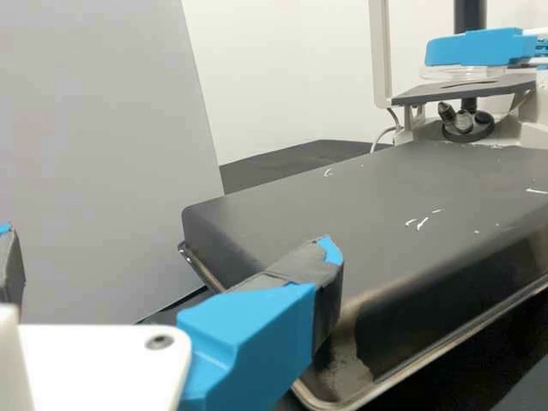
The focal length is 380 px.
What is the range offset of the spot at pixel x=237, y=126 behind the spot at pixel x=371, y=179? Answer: 38.3 inches
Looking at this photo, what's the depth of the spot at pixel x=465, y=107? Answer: 25.6 inches
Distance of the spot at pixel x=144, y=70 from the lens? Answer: 16.2 inches
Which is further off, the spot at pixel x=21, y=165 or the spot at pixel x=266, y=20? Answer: The spot at pixel x=266, y=20
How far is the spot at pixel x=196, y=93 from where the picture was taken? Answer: 17.7 inches
